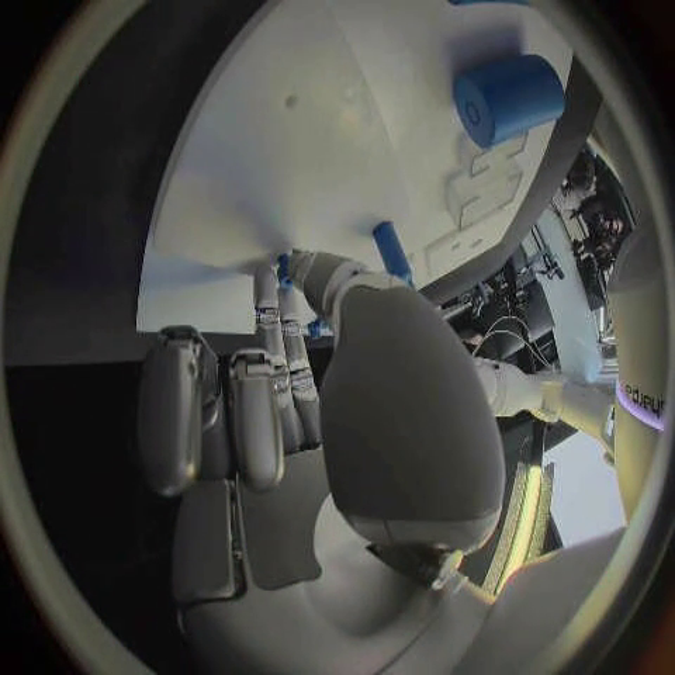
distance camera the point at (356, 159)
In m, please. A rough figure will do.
0.08
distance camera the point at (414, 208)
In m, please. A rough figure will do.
0.13
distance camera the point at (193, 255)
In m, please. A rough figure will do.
0.09
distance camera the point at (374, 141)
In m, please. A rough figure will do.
0.07
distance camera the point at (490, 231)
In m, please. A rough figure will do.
0.20
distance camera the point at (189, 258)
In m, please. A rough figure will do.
0.09
